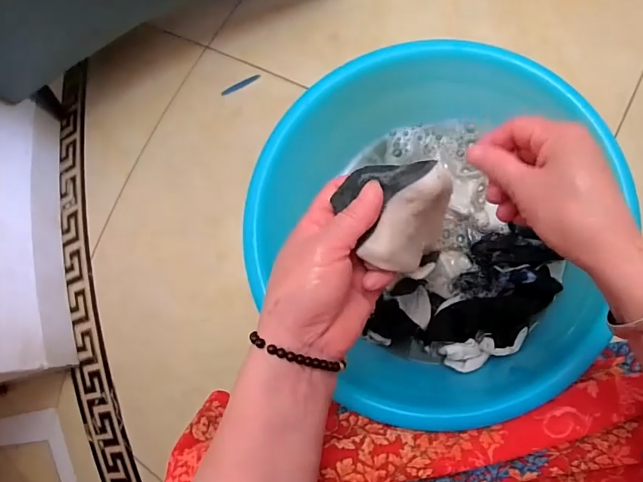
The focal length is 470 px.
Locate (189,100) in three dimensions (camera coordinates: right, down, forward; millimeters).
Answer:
(-282, -286, 916)

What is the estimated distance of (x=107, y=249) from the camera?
930 millimetres

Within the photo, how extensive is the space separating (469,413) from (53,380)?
0.999 metres

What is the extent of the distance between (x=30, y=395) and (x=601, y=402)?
121.3 centimetres

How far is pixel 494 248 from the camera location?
0.470m

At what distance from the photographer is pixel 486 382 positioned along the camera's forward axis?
1.447ft

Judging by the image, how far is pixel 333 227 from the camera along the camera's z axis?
276 mm

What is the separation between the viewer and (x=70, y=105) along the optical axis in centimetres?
104.9

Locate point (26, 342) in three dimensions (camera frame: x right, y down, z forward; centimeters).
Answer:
(-62.7, 19.2, 81.4)

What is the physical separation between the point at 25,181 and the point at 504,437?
105.2cm

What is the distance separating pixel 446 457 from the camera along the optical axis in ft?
1.155

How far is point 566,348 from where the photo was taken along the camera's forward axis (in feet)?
1.162

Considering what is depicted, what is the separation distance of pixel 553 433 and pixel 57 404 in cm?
105.3

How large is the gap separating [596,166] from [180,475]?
37.1 centimetres

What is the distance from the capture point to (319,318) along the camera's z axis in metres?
0.268

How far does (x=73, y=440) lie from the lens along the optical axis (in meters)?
0.911

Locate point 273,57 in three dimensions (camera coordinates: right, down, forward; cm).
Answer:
(-10.7, -35.9, 87.6)
